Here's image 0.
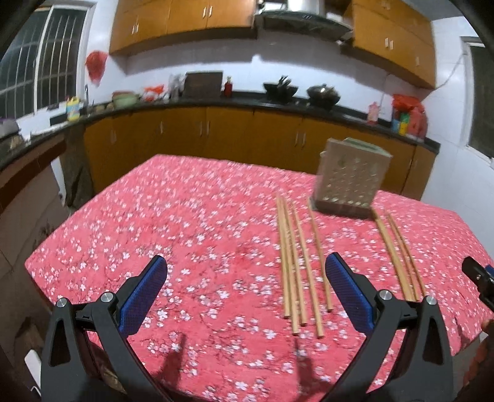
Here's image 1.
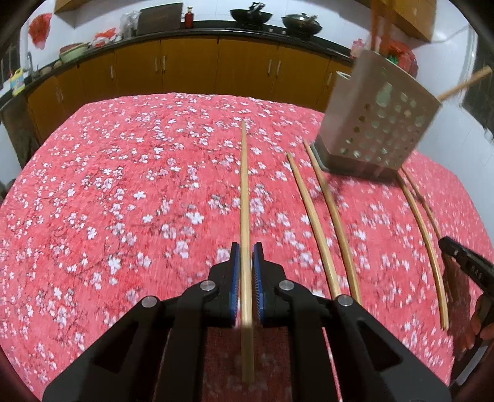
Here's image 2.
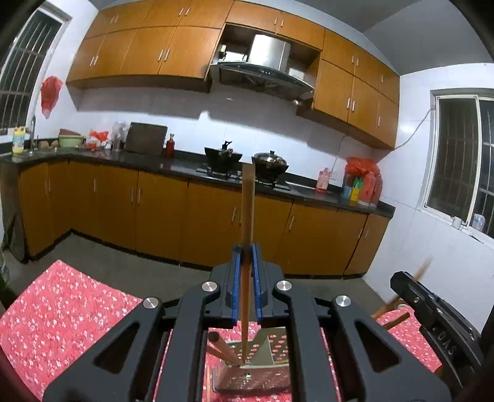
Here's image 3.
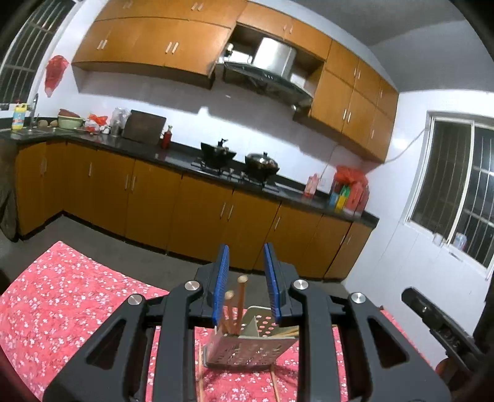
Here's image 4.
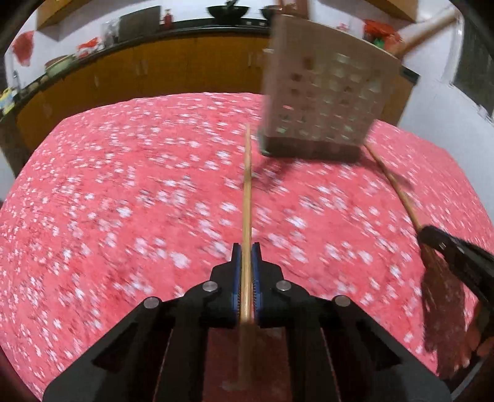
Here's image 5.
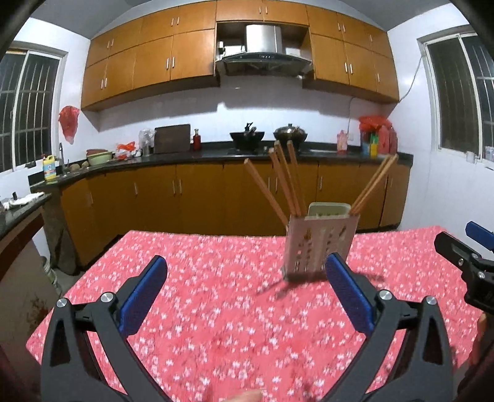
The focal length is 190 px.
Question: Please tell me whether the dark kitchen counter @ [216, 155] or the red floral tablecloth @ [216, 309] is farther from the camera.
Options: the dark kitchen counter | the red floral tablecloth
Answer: the dark kitchen counter

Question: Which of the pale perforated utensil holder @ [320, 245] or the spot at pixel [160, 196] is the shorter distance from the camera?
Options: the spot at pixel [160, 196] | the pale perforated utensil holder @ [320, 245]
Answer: the pale perforated utensil holder @ [320, 245]

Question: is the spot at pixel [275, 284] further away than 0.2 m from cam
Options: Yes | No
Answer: Yes

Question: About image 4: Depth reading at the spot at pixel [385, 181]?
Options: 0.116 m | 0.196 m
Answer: 0.196 m

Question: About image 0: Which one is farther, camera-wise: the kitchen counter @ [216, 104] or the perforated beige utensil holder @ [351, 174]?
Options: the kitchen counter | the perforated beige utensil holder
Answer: the kitchen counter

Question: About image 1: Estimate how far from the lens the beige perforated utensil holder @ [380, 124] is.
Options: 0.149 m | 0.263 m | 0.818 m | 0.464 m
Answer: 0.149 m

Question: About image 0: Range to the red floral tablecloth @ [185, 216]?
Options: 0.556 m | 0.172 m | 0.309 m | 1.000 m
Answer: 0.309 m

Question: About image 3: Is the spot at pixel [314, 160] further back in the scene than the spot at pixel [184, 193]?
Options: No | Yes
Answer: Yes

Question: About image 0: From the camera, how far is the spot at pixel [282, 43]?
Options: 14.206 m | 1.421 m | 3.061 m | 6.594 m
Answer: 1.421 m

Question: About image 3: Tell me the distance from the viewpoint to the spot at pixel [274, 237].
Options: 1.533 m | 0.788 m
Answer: 1.533 m

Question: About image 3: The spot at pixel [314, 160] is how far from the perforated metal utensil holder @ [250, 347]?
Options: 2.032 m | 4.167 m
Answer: 2.032 m

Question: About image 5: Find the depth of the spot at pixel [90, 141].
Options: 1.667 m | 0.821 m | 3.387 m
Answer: 1.667 m

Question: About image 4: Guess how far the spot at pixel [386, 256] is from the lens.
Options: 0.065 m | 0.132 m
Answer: 0.132 m

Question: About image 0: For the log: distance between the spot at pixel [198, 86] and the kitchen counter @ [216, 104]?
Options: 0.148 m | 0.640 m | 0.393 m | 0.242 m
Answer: 0.640 m

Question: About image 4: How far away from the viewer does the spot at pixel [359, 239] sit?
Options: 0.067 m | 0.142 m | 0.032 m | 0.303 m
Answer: 0.142 m

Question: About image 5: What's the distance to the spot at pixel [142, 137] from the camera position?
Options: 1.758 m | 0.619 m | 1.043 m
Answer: 1.758 m

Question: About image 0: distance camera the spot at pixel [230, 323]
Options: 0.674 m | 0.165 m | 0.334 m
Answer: 0.165 m

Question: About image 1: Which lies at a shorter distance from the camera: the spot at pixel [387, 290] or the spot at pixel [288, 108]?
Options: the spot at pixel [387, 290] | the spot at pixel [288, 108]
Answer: the spot at pixel [387, 290]

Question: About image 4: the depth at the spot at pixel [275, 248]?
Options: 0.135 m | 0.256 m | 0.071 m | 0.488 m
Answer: 0.135 m

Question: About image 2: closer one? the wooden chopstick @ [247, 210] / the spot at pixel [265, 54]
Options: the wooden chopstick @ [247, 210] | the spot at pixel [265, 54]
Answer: the wooden chopstick @ [247, 210]

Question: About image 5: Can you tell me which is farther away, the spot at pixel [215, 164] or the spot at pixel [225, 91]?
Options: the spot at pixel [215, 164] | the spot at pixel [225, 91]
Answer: the spot at pixel [225, 91]

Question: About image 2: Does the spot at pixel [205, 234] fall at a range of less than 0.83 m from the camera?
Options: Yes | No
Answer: No

